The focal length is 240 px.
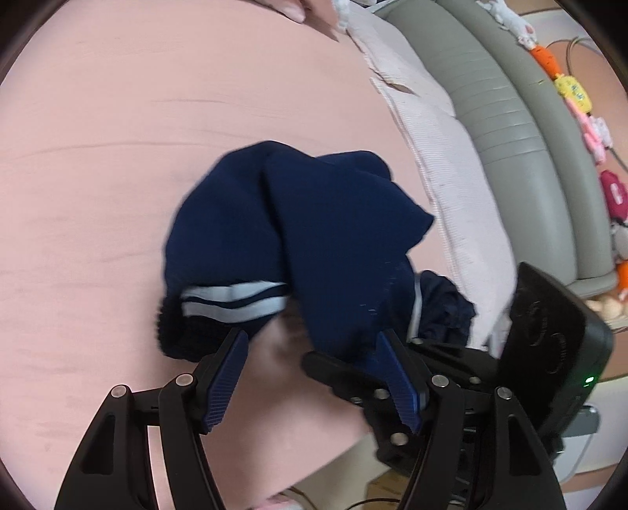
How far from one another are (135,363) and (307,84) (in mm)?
446

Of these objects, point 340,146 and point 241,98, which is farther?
point 340,146

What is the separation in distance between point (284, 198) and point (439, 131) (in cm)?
62.9

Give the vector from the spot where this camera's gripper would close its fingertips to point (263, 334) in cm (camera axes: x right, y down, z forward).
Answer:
(-4.3, 2.9, 8.4)

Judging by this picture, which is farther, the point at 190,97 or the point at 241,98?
the point at 241,98

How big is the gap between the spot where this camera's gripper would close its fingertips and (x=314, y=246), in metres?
0.067

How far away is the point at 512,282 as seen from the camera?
0.588m

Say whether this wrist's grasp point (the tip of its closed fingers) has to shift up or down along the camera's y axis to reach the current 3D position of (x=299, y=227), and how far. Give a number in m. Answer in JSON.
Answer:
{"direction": "up", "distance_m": 0.063}

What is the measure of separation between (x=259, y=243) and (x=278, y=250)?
0.052 feet

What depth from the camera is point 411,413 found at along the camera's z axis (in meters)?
0.070

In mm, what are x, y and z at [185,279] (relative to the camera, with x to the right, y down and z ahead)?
(-86, 9, 148)

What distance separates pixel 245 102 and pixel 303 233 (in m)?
0.207

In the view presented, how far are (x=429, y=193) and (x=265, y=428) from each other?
561 millimetres

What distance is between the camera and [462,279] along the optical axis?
18.89 inches

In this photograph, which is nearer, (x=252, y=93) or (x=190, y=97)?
(x=190, y=97)

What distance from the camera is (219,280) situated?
0.157m

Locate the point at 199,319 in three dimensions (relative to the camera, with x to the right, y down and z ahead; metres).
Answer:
(-0.078, 0.038, 0.153)

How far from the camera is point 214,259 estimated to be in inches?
6.09

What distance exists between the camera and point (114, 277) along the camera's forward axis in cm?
14.3

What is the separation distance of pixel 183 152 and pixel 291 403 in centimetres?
27.3

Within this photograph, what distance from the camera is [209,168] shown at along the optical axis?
0.678ft

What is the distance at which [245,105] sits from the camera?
0.242 m

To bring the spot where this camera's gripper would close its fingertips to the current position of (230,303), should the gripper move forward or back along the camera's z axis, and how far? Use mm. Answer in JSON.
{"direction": "forward", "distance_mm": 32}

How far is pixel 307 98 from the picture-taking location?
0.311 m

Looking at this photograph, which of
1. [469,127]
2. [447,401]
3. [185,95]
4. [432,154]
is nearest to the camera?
[447,401]

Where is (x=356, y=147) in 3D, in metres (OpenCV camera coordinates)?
(0.076, -0.195, 0.355)

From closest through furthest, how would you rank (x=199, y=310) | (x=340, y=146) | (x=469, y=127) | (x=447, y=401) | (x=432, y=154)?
(x=447, y=401)
(x=199, y=310)
(x=340, y=146)
(x=432, y=154)
(x=469, y=127)
